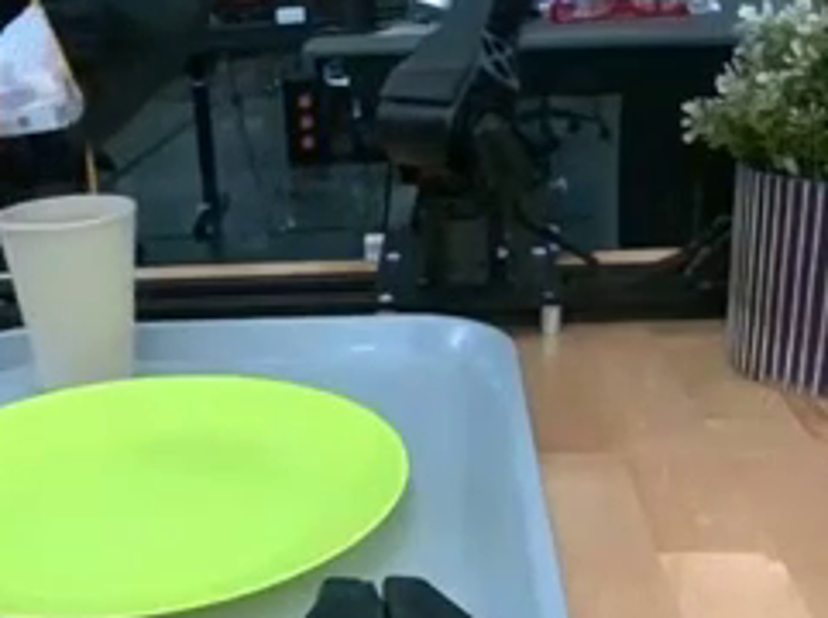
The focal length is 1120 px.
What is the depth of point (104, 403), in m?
0.611
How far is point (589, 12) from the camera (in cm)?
117.1
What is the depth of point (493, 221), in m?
0.723
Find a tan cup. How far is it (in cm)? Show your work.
Position in the image: (66, 283)
Endpoints: (18, 297), (134, 281)
Size in pixels = √((134 - 18)² + (297 - 281)²) = 117 px
True size ≈ 6.7 cm
Depth = focal length × true size / size in pixels = 1120 × 6.7 / 117 = 64.1 cm
